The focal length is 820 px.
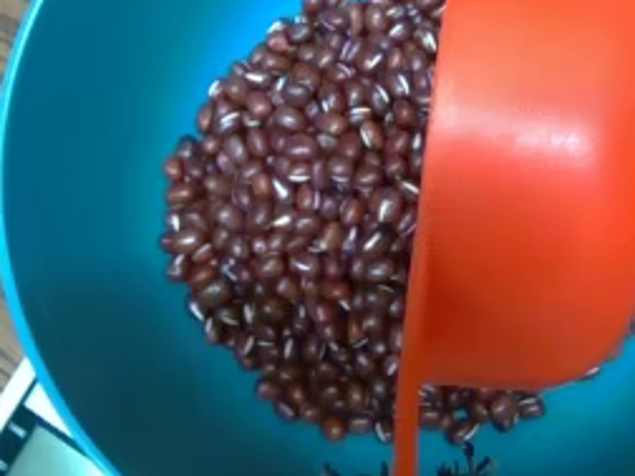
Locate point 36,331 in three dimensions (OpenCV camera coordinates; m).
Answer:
(-0.050, 0.017, 0.156)

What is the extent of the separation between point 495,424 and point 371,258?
0.166ft

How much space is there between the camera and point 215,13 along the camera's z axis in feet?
0.67

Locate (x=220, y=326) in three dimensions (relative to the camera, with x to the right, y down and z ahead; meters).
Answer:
(-0.023, 0.021, 0.203)

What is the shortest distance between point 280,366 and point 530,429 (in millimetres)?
62

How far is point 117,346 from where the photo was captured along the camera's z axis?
0.18 m

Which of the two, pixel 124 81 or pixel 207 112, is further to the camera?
pixel 207 112

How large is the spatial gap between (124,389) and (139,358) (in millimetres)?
12

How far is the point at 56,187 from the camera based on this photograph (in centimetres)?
17.3

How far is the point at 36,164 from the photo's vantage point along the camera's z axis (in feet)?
0.55

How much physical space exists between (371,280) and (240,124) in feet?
0.17

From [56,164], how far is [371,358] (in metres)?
0.08

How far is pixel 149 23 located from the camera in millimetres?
190

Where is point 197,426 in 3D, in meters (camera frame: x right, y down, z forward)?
(-0.025, 0.040, 0.181)

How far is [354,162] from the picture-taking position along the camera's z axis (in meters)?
0.20

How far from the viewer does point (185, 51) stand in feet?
0.67

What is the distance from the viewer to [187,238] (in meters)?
0.20

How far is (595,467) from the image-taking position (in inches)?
6.92

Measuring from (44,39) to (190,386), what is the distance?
0.08 metres
